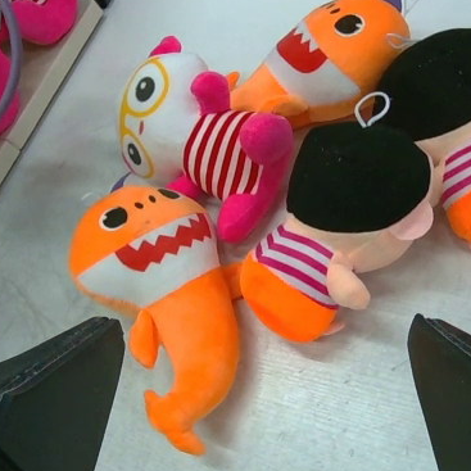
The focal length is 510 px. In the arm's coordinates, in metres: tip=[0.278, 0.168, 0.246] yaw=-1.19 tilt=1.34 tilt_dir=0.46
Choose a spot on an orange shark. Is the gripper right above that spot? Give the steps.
Orange shark: pixel (144, 258)
Going straight down, the gripper lands at: (374, 428)
Error right in the picture ≈ -0.151 m
Error up in the picture ≈ 0.122 m
Picture right, in the arm's axes = (cos(yaw), sin(yaw)) = (cos(-1.19), sin(-1.19)) = (0.372, -0.928)
Picture up, in the arm's axes = (-sin(yaw), cos(yaw)) = (0.928, 0.372)
Move = error right · picture right + error up · picture up = -0.151 · (0.372, -0.928) + 0.122 · (0.928, 0.372) = (0.057, 0.186) m
Goal = tip + move = (0.278, 0.168) + (0.057, 0.186) = (0.335, 0.354) m
Length of the move = √(0.057² + 0.186²) = 0.195 m
Lined up (within 0.02 m)? 0.195 ≥ 0.02, so no
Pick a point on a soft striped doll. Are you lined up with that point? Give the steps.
Soft striped doll: pixel (184, 137)
Going straight down, the gripper lands at: (374, 428)
Error right in the picture ≈ -0.130 m
Error up in the picture ≈ 0.238 m
Picture right, in the arm's axes = (cos(yaw), sin(yaw)) = (cos(-1.19), sin(-1.19)) = (0.372, -0.928)
Picture up, in the arm's axes = (-sin(yaw), cos(yaw)) = (0.928, 0.372)
Move = error right · picture right + error up · picture up = -0.130 · (0.372, -0.928) + 0.238 · (0.928, 0.372) = (0.173, 0.209) m
Goal = tip + move = (0.278, 0.168) + (0.173, 0.209) = (0.451, 0.377) m
Length of the move = √(0.173² + 0.209²) = 0.271 m
Lined up (within 0.02 m)? 0.271 ≥ 0.02, so no
